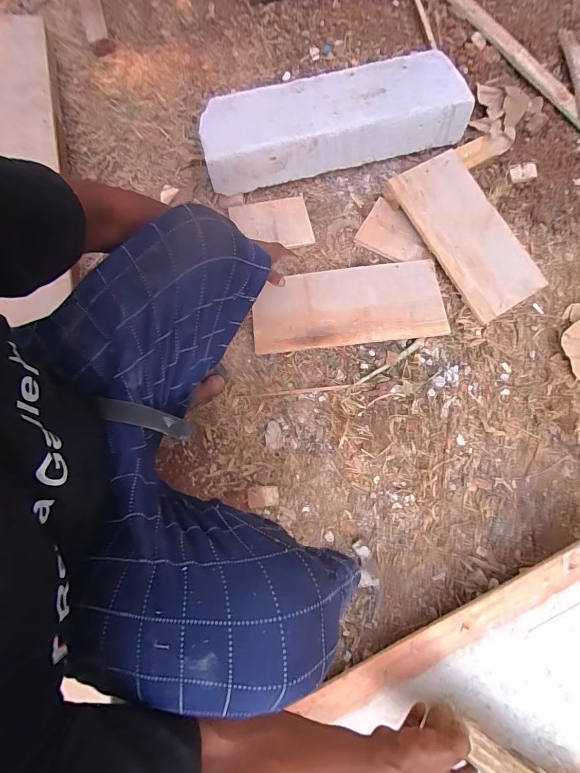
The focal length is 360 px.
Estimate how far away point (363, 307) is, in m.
0.74
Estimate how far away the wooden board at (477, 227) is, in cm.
79.1
